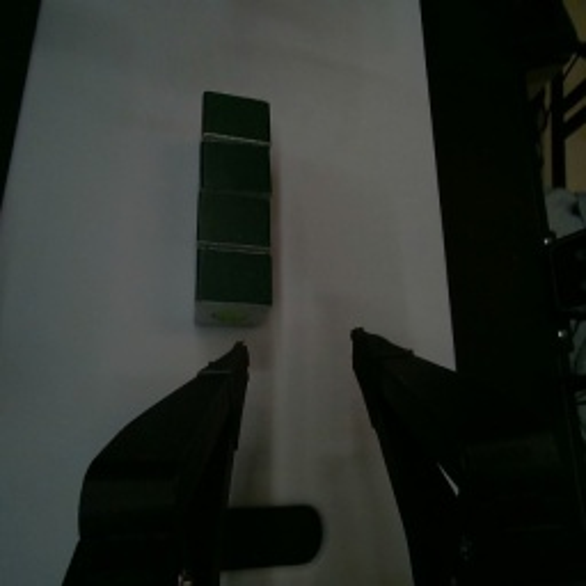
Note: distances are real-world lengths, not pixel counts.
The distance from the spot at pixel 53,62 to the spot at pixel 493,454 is 9.5 inches.
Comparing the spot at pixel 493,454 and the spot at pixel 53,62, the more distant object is the spot at pixel 53,62.
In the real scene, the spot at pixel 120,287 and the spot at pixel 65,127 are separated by 2.9 inches, point to point.
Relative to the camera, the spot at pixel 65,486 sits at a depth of 6.3 inches.
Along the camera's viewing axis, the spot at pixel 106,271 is 7.1 inches out.
